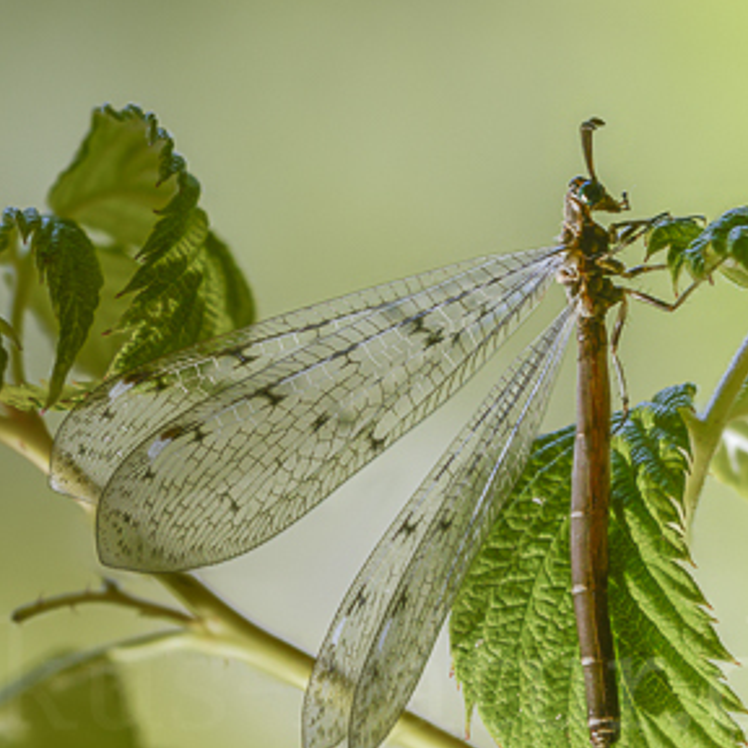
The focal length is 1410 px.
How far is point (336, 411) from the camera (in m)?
0.082
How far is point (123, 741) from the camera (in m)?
0.113
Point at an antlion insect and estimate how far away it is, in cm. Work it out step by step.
Location: (336, 419)
Opposite edges: (102, 554), (684, 294)
Apparent size = √((684 − 102)² + (554 − 294)²) = 637 px
Real size ≈ 3.6 cm
Distance = focal length × real size ÷ apparent size = 1410 × 3.6 ÷ 637 = 8.0 cm
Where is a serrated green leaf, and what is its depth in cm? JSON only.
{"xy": [653, 663], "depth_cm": 7.1}
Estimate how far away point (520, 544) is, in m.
0.076
